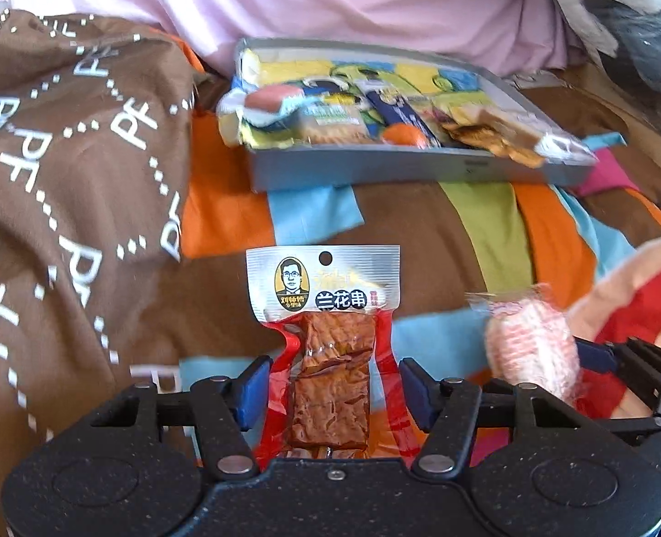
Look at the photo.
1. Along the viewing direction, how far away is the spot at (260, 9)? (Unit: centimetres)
30.8 cm
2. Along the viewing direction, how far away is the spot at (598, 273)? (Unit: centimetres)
24.6 cm
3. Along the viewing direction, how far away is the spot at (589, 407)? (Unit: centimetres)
17.0 cm
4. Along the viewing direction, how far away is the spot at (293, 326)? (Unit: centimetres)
16.2 cm
